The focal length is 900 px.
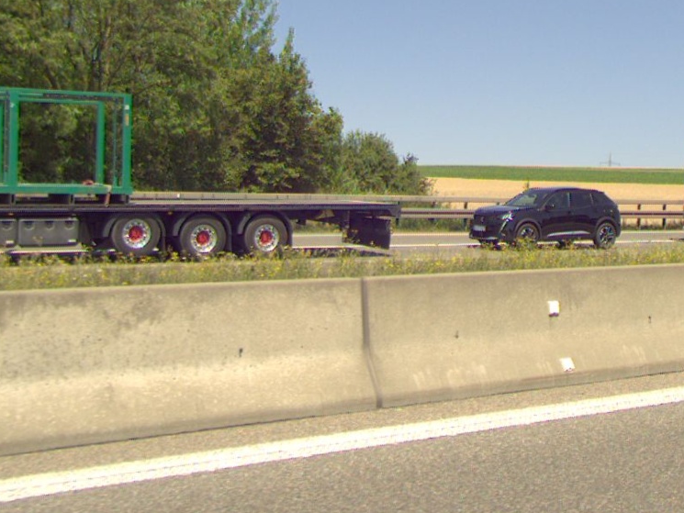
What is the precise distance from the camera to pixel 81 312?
532cm

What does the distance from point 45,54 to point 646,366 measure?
1118 inches

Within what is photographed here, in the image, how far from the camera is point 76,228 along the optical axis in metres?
17.1

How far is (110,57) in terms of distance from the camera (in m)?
36.1

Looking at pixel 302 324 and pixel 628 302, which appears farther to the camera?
pixel 628 302

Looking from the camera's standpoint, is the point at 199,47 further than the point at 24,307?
Yes

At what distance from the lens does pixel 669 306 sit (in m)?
7.48

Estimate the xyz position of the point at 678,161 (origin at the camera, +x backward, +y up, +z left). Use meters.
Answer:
(-27.38, 2.83, -10.49)

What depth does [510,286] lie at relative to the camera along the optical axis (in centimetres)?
677

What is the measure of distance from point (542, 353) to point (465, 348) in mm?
641

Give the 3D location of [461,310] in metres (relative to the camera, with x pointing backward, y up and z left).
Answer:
(-6.51, -0.37, -0.86)

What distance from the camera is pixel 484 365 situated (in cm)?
639

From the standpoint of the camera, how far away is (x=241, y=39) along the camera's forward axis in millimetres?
46407

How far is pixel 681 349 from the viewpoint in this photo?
733cm

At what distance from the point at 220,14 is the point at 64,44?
8.62 metres

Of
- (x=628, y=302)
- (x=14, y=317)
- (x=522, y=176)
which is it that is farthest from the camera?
(x=522, y=176)

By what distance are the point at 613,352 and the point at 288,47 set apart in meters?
33.7

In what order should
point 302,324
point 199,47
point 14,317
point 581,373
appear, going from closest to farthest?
point 14,317
point 302,324
point 581,373
point 199,47

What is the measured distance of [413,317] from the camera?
6.35 metres

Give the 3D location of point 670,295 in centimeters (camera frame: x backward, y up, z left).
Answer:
(-750, -32, -278)

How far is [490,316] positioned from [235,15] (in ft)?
132

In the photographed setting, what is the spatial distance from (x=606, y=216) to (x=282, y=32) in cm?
2527
